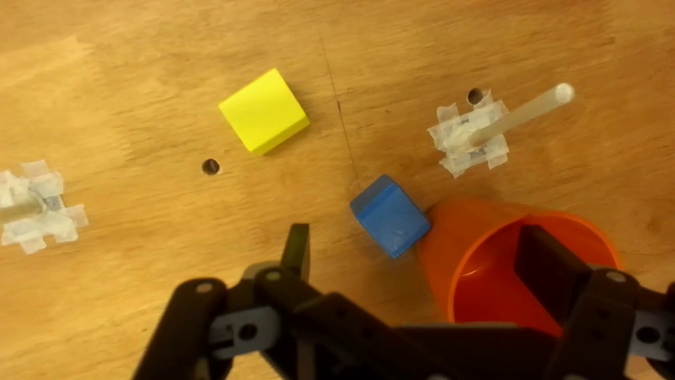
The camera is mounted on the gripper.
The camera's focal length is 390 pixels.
**Question:** please estimate depth for the small blue block at (393, 216)
Options: 83 millimeters | 130 millimeters | 323 millimeters | 205 millimeters
**Answer:** 205 millimeters

**Question:** which is deeper the spot at (488, 233) or the spot at (297, 144)
Options: the spot at (488, 233) | the spot at (297, 144)
**Answer:** the spot at (297, 144)

**Question:** Distance from camera to the taped upright peg at (517, 119): does it exceed 100 millimeters?
Options: Yes | No
**Answer:** Yes

**Question:** Depth to the spot at (503, 41), please.
Options: 223 millimeters | 405 millimeters
**Answer:** 223 millimeters

**Question:** Distance of the yellow block at (263, 113) from camera < 100 millimeters?
Options: No | Yes
**Answer:** No

**Question:** depth of the spot at (644, 251)
Options: 258 millimeters | 165 millimeters
**Answer:** 258 millimeters

